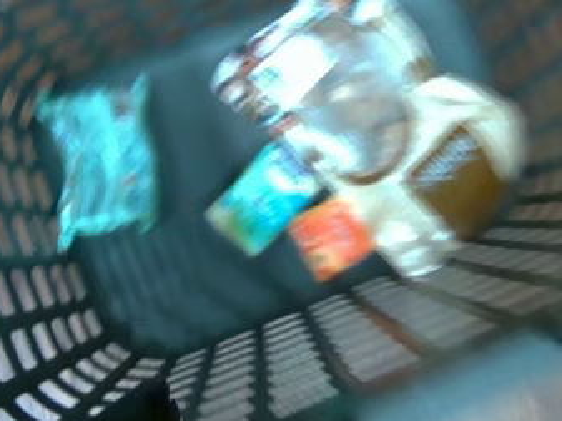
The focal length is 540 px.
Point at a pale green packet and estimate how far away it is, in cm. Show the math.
Position in the image: (258, 205)
Opposite edges: (228, 238), (298, 162)
Apparent size = sqrt((298 - 228)^2 + (238 - 162)^2) = 103 px
Actual size: about 7.7 cm
Distance = focal length * actual size / apparent size = 540 * 7.7 / 103 = 40.4 cm
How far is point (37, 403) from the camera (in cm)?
27.8
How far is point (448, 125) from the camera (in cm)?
40.3
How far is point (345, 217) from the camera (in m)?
0.412
